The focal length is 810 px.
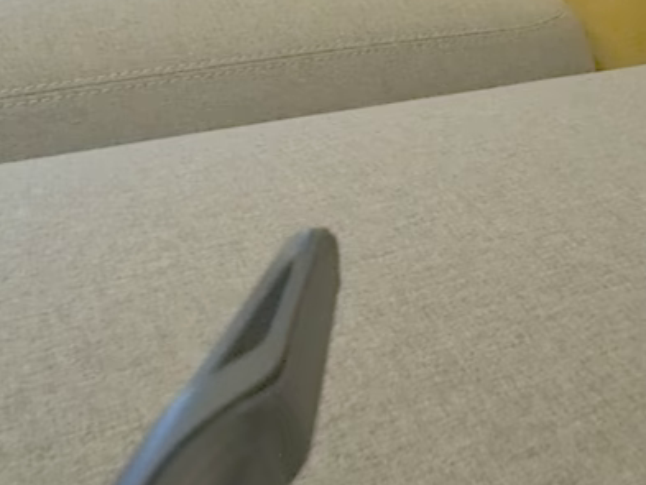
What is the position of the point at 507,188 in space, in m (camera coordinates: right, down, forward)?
(0.071, -0.021, 0.303)

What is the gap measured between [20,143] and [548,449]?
38.4 cm

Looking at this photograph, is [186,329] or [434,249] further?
[434,249]

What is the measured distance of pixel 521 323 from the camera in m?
0.24

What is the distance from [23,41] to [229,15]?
0.12 meters

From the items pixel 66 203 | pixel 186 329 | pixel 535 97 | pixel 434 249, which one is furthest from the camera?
pixel 535 97

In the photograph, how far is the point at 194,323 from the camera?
24.8cm

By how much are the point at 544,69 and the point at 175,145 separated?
35.2 cm

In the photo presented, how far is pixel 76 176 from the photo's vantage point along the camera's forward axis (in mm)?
337

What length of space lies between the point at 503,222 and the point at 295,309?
20.4 centimetres

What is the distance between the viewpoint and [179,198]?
314 mm

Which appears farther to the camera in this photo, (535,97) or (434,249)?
(535,97)

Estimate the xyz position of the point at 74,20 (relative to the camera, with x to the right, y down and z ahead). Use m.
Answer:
(-0.152, -0.140, 0.531)

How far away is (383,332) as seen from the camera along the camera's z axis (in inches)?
9.35

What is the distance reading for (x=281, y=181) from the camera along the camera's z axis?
0.32 meters

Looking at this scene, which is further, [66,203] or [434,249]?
[66,203]

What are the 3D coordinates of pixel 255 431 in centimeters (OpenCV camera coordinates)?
(-0.6, 1.8, 8.0)

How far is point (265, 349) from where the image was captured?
0.282 ft

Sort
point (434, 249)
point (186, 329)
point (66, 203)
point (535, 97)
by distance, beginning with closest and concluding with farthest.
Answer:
point (186, 329), point (434, 249), point (66, 203), point (535, 97)

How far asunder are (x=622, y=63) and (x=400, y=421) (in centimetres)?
54.5

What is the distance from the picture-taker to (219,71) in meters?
0.52

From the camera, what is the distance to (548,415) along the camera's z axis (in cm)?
20.8
